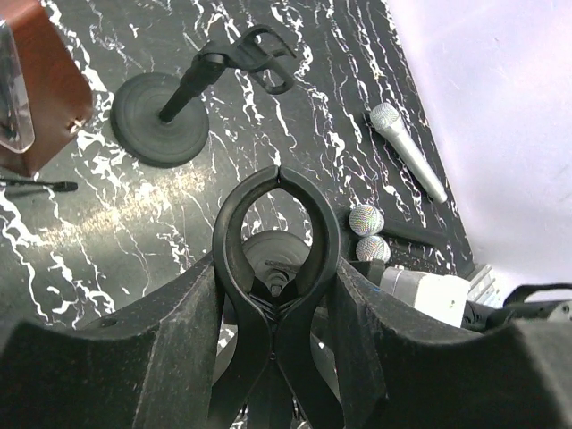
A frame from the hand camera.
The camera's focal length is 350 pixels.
larger camera distance the spot at pixel <147, 115> or the spot at pixel <345, 340> = The spot at pixel <147, 115>
more distant: the brown box @ <36, 90> or the silver microphone @ <407, 152> = The silver microphone
distant one of the spot at pixel <52, 184>, the empty clip @ <262, 63> = The spot at pixel <52, 184>
larger camera distance the spot at pixel <492, 243> or the spot at pixel <47, 280> = The spot at pixel <492, 243>
